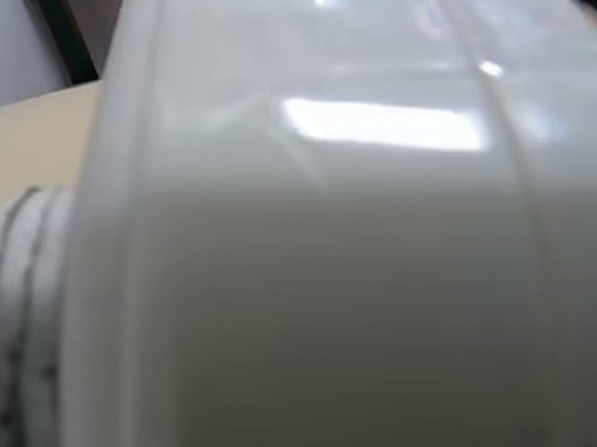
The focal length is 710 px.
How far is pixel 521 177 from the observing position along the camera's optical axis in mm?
69

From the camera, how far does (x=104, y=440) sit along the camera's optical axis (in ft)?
0.203

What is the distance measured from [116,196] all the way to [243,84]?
19 millimetres

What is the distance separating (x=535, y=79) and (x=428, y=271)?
2.2 centimetres

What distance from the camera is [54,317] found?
0.066 meters

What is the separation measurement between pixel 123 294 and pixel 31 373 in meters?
0.013

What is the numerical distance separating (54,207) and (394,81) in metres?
0.040

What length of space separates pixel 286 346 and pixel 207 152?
0.020 meters

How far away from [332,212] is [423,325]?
0.045 ft

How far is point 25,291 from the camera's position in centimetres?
6.7

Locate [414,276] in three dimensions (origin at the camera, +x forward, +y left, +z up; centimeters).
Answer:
(6.9, -1.1, -0.5)

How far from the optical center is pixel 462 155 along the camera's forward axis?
0.235ft

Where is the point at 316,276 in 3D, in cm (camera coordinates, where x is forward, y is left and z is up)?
(6.7, -0.2, -0.5)

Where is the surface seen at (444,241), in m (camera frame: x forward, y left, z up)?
(0.069, -0.014, -0.002)

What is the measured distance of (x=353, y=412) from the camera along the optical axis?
0.209 feet

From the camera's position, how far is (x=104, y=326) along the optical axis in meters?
0.063

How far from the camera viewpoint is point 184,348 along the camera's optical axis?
0.201ft

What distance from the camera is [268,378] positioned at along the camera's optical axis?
6.2 centimetres
